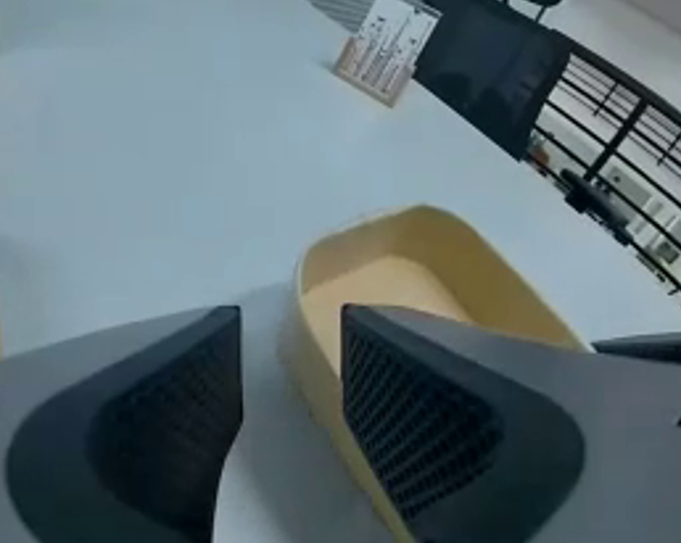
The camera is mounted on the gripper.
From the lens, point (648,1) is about 77.0 inches away.
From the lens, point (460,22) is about 37.8 inches away.
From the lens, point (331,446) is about 7.8 inches away.
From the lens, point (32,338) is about 6.2 inches away.
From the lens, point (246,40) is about 17.5 inches away.
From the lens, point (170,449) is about 3.6 inches away.
